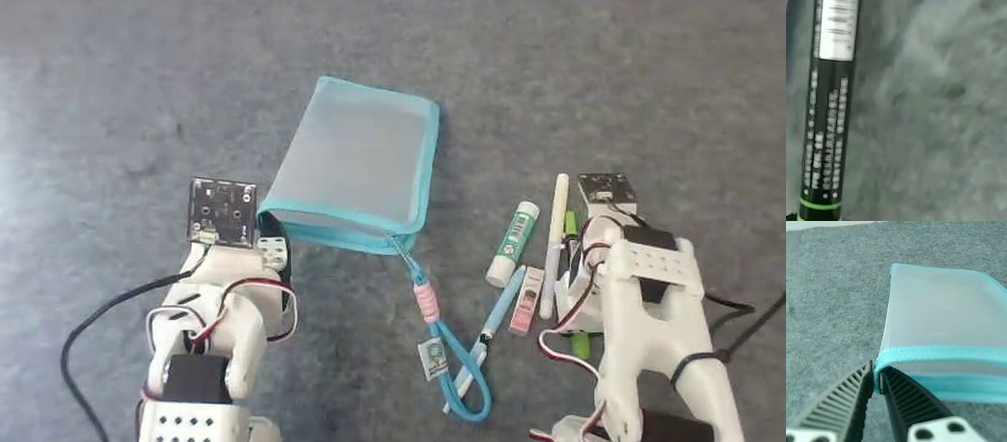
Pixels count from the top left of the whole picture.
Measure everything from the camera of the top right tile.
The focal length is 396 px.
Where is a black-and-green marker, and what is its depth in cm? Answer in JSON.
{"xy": [827, 105], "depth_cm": 10.3}
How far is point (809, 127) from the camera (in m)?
0.11
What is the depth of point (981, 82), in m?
0.11
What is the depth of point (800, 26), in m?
0.11
